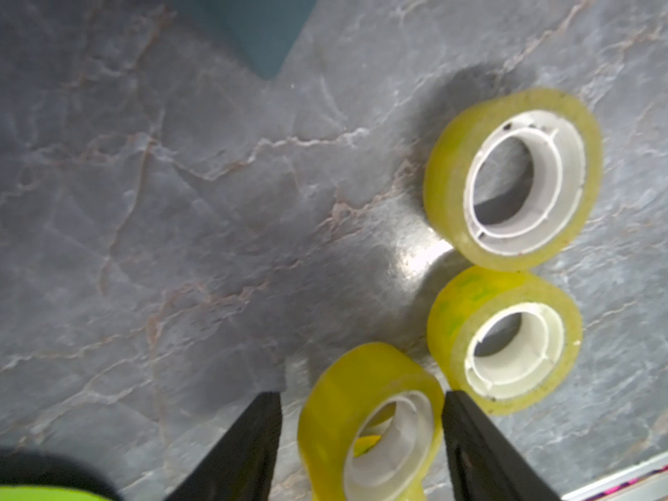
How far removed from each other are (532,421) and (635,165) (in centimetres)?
10.8

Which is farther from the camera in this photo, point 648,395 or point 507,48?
point 648,395

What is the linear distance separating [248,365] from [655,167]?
15.7 cm

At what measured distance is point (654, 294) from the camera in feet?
0.34

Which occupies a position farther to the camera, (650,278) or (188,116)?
(650,278)

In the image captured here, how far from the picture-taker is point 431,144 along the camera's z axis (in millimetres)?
82

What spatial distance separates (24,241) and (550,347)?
0.17m

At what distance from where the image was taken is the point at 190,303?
0.09 metres

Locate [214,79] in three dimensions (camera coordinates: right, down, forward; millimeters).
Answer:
(-30, -41, 74)

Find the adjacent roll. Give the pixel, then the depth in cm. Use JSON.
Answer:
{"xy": [505, 337], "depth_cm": 10.6}

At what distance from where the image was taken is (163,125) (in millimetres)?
77

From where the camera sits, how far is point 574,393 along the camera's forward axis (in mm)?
119

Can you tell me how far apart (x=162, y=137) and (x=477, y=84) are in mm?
88

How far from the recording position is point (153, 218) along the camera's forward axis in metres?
0.09

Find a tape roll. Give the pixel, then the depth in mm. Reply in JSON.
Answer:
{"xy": [364, 416], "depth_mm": 80}

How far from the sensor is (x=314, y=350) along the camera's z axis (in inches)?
4.04

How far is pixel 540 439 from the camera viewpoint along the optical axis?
0.415ft

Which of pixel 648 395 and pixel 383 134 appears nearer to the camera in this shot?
pixel 383 134

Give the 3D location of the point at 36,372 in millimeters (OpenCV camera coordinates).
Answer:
(-94, 36, 98)
